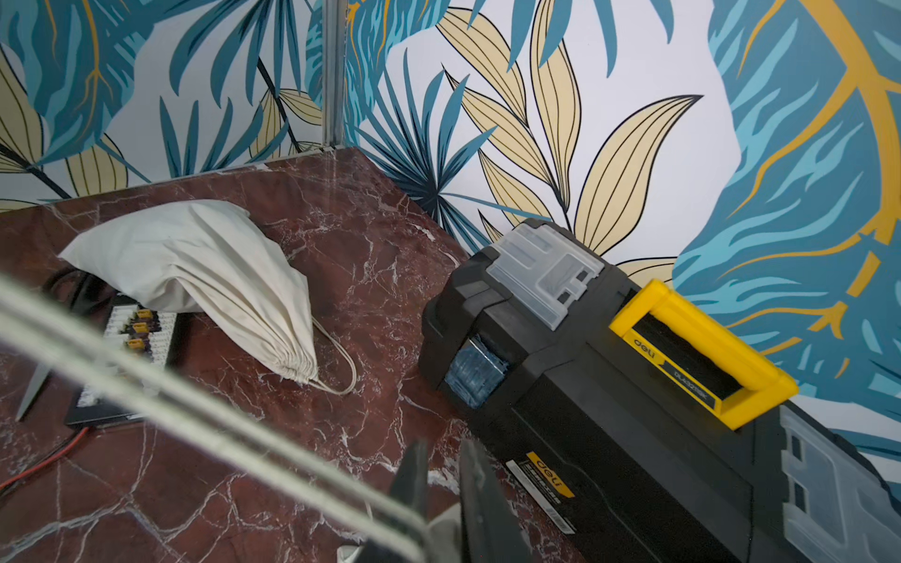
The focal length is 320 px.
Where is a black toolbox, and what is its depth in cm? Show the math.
Pixel: (610, 390)
Edges: (566, 520), (749, 349)
Apparent size = √((749 − 566)² + (520 − 349)²) = 250 px
Physical size ≈ 22.0 cm
Distance from the camera = focal length × physical size / apparent size = 320 × 22.0 / 250 = 28.2 cm
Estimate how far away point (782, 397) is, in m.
0.244
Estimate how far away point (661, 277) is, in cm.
40.2
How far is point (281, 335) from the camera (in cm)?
32.3
